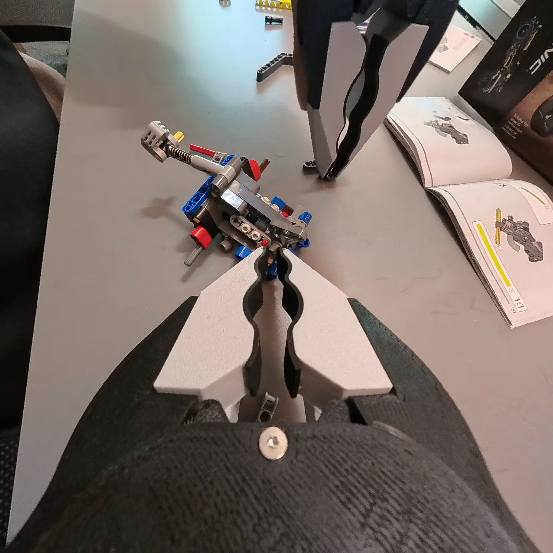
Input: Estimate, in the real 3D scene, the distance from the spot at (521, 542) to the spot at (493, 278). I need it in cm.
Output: 20.8
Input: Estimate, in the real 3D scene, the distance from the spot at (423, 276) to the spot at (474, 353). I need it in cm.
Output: 6.2
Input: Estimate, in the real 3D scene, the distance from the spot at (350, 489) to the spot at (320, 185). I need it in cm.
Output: 21.1
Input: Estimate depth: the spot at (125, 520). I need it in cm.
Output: 4.0
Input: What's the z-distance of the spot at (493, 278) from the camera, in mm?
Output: 198
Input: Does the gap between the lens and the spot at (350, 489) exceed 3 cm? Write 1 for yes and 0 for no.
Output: 1
